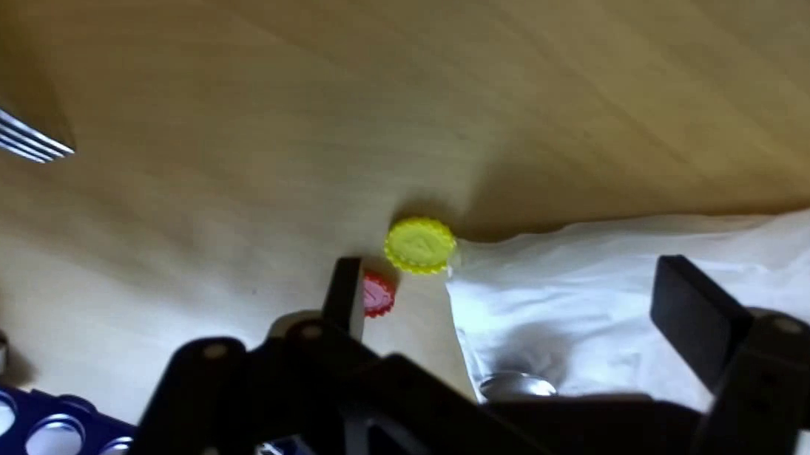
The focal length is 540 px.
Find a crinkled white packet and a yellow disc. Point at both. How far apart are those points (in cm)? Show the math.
Crinkled white packet: at (569, 272), depth ≈ 24.4 cm
Yellow disc: at (420, 245), depth ≈ 24.5 cm
Gap across the image ≈ 6.8 cm
Depth gap = 24.5 - 24.4 = 0.1 cm
Total distance = √(gap across the image² + depth gap²) = √(6.8² + 0.1²) = 6.8 cm
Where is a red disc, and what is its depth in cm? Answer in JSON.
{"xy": [378, 295], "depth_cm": 27.6}
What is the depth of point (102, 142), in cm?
23.5
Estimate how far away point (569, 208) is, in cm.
22.6
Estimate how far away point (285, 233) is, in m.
0.258
